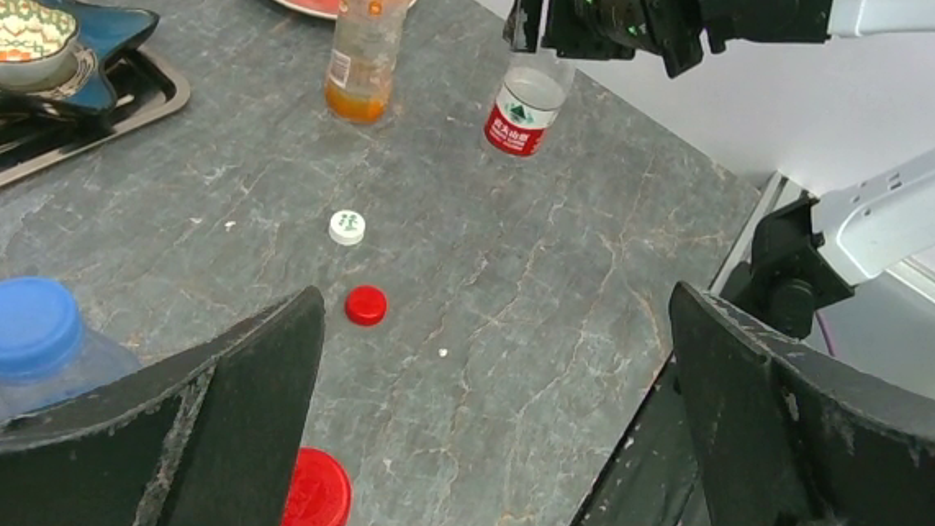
A robot computes the horizontal offset from the red cap @ (315, 521) to the blue cap @ (27, 325) in image pixels, with x increasing rightward. Is that offset positive or negative? Negative
To guard the red cap @ (315, 521) against a sideways collision with the blue cap @ (27, 325), on which side of the red cap @ (315, 521) should a bumper go, left or right? Left
If y counts upward from the bottom of the image, does max(y of the blue bottle @ (38, 358), y of the red cap @ (315, 521)) equal the y of the blue bottle @ (38, 358)? Yes
Suppose the white cap @ (347, 228) got nudged directly away from the blue bottle @ (38, 358). Would it move to the left or right in the image? Right
Would the white cap @ (347, 228) need a longer hook than the red cap @ (315, 521) to pull it in to the camera? Yes
Which of the blue bottle @ (38, 358) or the white cap @ (347, 228) would come nearer the other if slid leftward in the camera's view? The white cap
